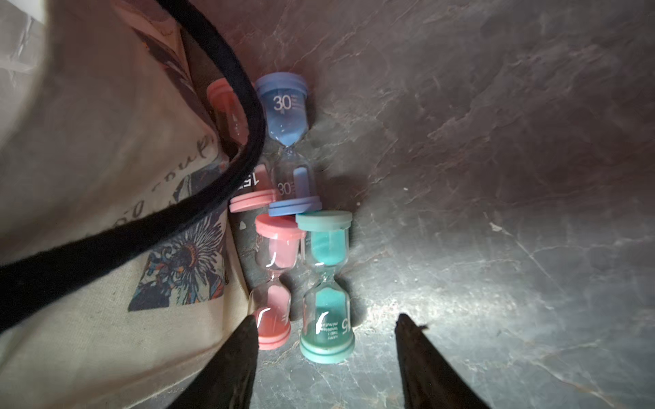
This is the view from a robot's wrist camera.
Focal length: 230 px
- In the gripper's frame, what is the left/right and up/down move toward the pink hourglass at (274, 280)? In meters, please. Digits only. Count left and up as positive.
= 0.046, -0.064
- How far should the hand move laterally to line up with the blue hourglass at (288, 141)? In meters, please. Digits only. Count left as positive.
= 0.030
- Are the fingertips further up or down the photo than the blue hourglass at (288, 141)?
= down
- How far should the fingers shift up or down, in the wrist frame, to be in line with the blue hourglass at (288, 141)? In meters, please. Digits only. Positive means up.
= 0.045
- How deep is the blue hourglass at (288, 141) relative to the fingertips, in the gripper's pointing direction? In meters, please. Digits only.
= 0.125
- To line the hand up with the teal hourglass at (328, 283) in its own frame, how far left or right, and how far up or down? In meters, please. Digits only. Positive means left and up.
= -0.002, -0.048
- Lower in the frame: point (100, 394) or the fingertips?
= point (100, 394)
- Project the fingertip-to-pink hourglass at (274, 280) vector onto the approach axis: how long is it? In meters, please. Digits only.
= 0.093
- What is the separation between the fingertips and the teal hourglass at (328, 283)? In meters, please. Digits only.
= 0.088
